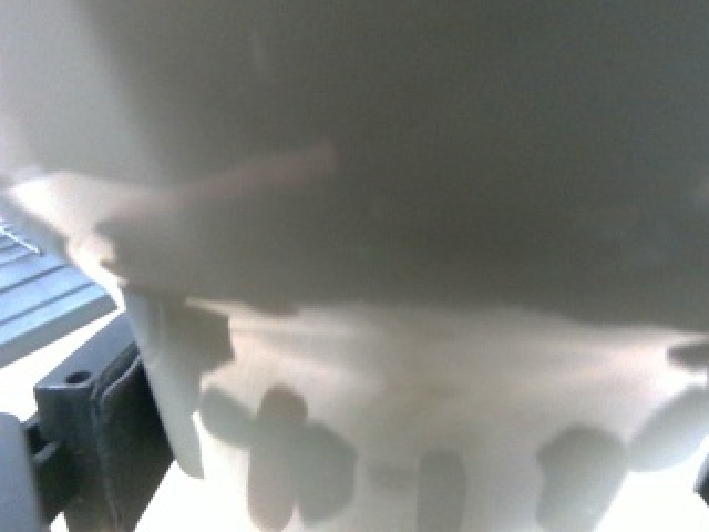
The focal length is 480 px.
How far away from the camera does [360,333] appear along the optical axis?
0.179 feet

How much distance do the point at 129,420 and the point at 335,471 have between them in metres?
0.03

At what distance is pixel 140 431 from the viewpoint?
0.241ft

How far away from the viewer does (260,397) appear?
0.200 ft

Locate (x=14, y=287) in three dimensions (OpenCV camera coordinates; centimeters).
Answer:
(-18.5, 1.2, 26.6)

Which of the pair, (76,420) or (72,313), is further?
(72,313)

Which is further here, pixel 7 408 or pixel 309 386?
pixel 7 408

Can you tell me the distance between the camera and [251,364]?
0.06 m

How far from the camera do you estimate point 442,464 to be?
0.200ft

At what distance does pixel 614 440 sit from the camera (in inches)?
2.37

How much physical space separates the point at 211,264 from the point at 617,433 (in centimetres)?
5.4

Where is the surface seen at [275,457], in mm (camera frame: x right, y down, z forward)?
(-10, 26, 64)

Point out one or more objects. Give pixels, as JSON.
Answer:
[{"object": "cup", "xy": [435, 222]}]

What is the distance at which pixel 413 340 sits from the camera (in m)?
0.05

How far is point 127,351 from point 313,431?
3.2cm

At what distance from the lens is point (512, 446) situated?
0.195 ft

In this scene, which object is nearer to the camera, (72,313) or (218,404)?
(218,404)

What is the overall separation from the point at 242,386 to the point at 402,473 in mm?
23
